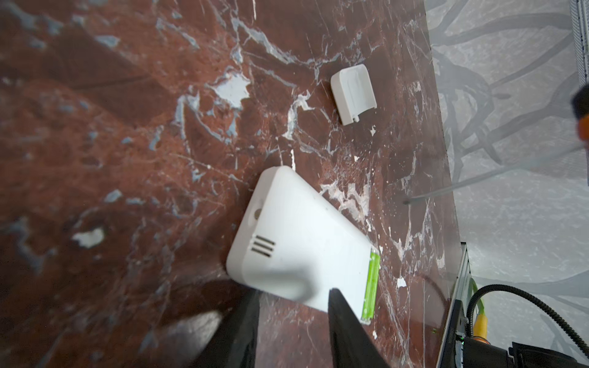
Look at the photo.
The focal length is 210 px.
Depth estimate for the surface at (207,74), please. Roughly is fine. Tell me briefly.
The surface at (207,74) appears at a camera distance of 9cm.

The surface at (320,98) closer than the surface at (130,183)? Write 1 for yes and 0 for no.
0

Which one is deeper in the image, the surface at (116,309) or the surface at (486,19)? Answer in a sentence.
Out of the surface at (486,19) and the surface at (116,309), the one further from the camera is the surface at (486,19).

Which has the larger depth value, the surface at (535,260) or the surface at (115,125)? Answer in a sentence.
For the surface at (535,260) versus the surface at (115,125), the deeper object is the surface at (535,260).

In three-dimensional space, how far apart are the surface at (320,98) and the surface at (535,260)? Roughly is fine. Answer in a sentence.
The vector from the surface at (320,98) to the surface at (535,260) has a length of 67cm.

